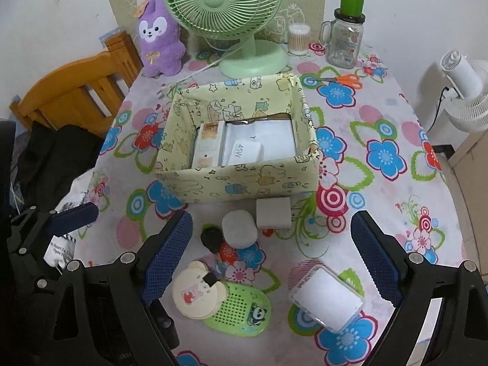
Pushing it away from the image centre, which direction does the purple plush near (159,37) go: left or right? Answer: left
With y measured upward from the image's bottom edge, which of the cotton-swab jar near (299,39) or the grey cube near (273,212) comes first when sorting by y descending? Answer: the cotton-swab jar
Suppose a lens blur is added that grows stronger with distance from the camera. Which of the grey cube near (273,212) or the cotton-swab jar near (299,39) would be more blurred? Answer: the cotton-swab jar
If image x increased to the left instead, would the x of the purple plush near (159,37) minus the x of the green panda speaker near (240,310) be positive or negative? Answer: positive
Counting pixel rows from the top of the image, which of the green panda speaker near (240,310) or the cotton-swab jar near (299,39) has the higher row index? Answer: the green panda speaker
